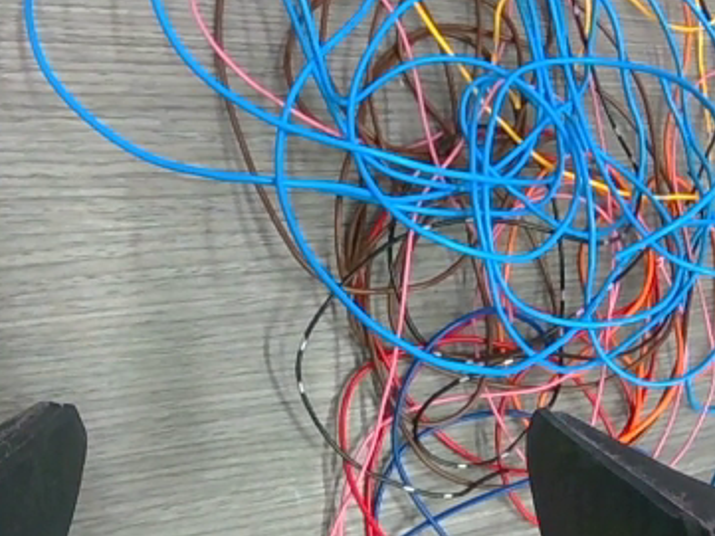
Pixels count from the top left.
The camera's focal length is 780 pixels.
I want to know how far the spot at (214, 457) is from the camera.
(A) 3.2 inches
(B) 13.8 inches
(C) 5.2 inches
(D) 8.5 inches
D

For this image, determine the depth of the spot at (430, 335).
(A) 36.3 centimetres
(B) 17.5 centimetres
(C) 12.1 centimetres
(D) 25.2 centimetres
D

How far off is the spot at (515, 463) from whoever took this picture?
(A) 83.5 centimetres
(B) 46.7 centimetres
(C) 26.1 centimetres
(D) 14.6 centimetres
C

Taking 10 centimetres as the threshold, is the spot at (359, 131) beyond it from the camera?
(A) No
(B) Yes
B

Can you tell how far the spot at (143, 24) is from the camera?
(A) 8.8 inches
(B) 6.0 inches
A

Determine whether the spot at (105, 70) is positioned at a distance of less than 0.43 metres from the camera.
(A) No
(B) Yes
B

